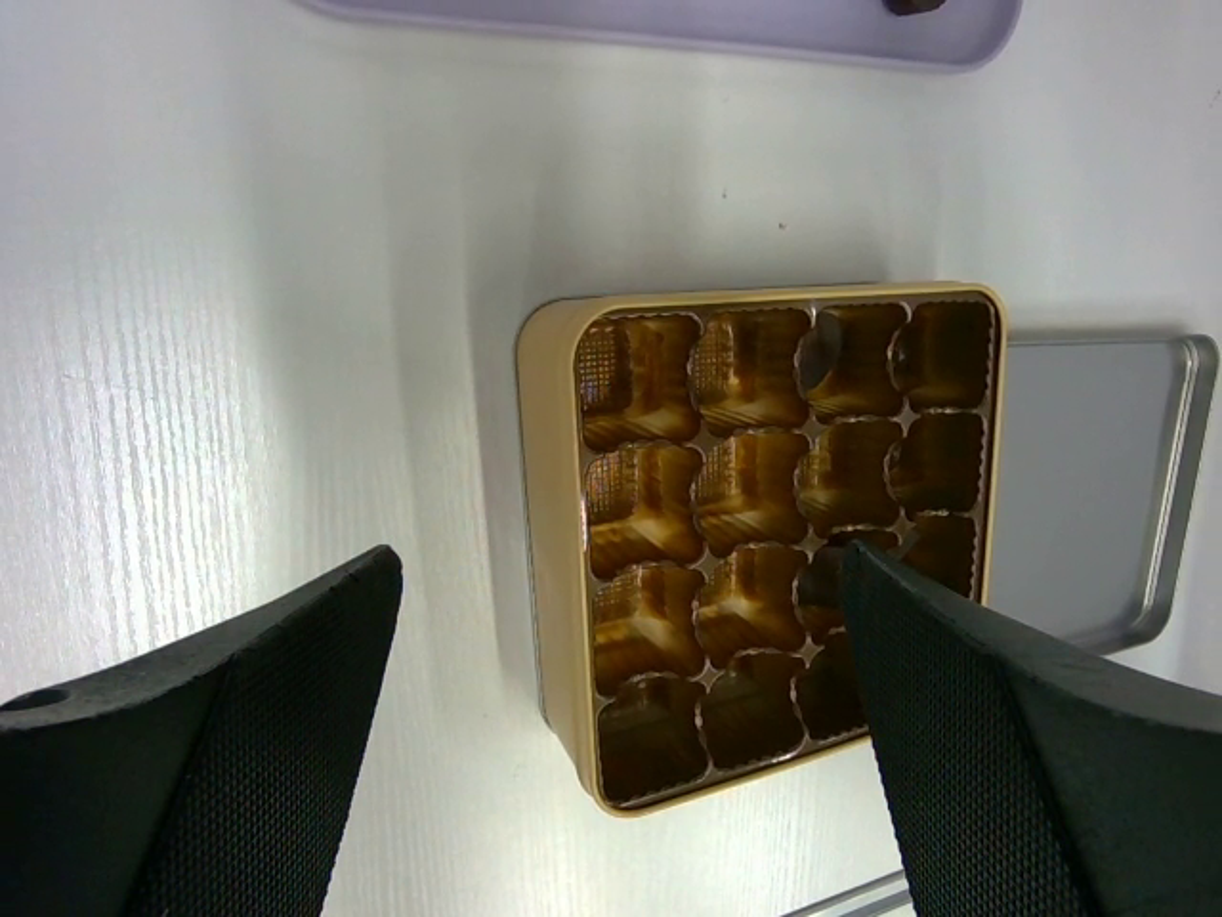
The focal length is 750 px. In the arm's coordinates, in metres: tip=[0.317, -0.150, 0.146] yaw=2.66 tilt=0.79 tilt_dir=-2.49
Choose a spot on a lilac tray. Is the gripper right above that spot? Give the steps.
Lilac tray: pixel (957, 37)
Going straight down, the gripper lands at: (470, 453)
Gap right in the image ≈ 0.214 m
Gap up in the image ≈ 0.166 m
Image right, in the arm's axes = (cos(yaw), sin(yaw)) = (cos(2.66), sin(2.66)) = (-0.886, 0.463)
Image up, in the arm's axes = (-sin(yaw), cos(yaw)) = (-0.463, -0.886)
Move = gap right · image right + gap up · image up = 0.214 · (-0.886, 0.463) + 0.166 · (-0.463, -0.886) = (-0.266, -0.048) m
New position = tip + move = (0.317, -0.150) + (-0.266, -0.048) = (0.051, -0.198) m
Distance to move = √((-0.266)² + (-0.048)²) = 0.270 m
Lined up (within 0.02 m)? 0.270 ≥ 0.02, so no
